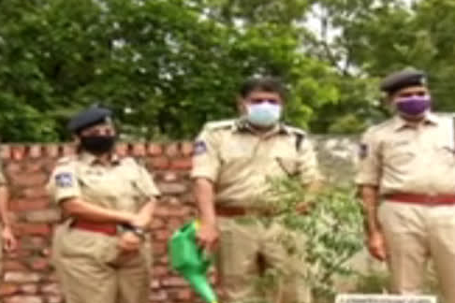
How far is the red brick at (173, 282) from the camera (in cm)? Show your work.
Endpoints: (161, 283), (188, 283)
True size ~ 18.4 cm
Apparent size = 188 - 161 = 27 px
Focal length ~ 1160 px
Distance from the camera = focal length * true size / apparent size = 1160 * 18.4 / 27 = 790.5 cm
